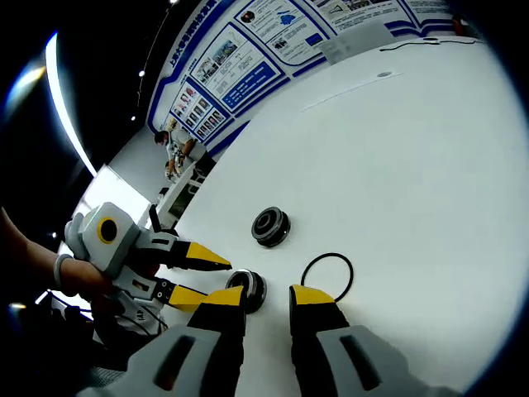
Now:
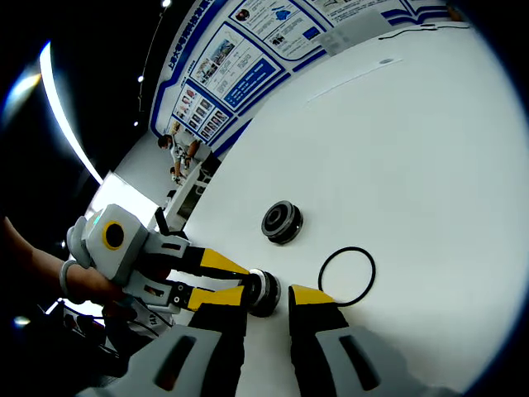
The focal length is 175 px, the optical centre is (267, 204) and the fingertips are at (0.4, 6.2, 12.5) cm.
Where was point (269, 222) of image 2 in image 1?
[258, 226]
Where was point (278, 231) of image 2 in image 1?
[267, 235]
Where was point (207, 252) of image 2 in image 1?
[193, 246]
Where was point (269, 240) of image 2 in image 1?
[258, 243]
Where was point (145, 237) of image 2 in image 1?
[137, 235]
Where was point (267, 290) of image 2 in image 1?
[254, 290]
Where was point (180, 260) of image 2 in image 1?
[168, 253]
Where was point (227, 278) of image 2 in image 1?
[211, 269]
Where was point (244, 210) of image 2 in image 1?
[235, 213]
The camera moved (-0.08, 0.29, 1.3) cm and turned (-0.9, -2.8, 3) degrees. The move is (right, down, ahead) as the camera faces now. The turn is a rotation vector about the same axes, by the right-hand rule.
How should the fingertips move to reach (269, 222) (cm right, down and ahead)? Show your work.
Same point in image 1: (258, 226)
Lens distortion: small
With the camera's turn undone = (258, 226) rotated by (0.9, 2.8, -3) degrees = (268, 223)
Disparity in x = 268 - 269 = -1 px, too small to triangulate
Estimated depth ~ 17.4 cm
Right of the camera = (x - centre x) * depth / focal length = (269 - 267) * 17.4 / 175 = 0.2 cm
Down from the camera = (y - centre y) * depth / focal length = (222 - 204) * 17.4 / 175 = 1.8 cm
From the fingertips = (right, down, depth) - fingertips = (0.2, 1.8, 17.4) - (0.4, 6.2, 12.5) = (-0.2, -4.4, 4.9) cm
Between the fingers? no
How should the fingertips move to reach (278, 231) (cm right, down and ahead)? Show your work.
Same point in image 1: (267, 235)
Lens distortion: small
With the camera's turn undone = (267, 235) rotated by (0.9, 2.8, -3) degrees = (277, 232)
Disparity in x = 277 - 278 = -1 px, too small to triangulate
Estimated depth ~ 16.0 cm
Right of the camera = (x - centre x) * depth / focal length = (278 - 267) * 16.0 / 175 = 1.0 cm
Down from the camera = (y - centre y) * depth / focal length = (231 - 204) * 16.0 / 175 = 2.5 cm
From the fingertips = (right, down, depth) - fingertips = (1.0, 2.5, 16.0) - (0.4, 6.2, 12.5) = (0.6, -3.7, 3.5) cm
Between the fingers? no
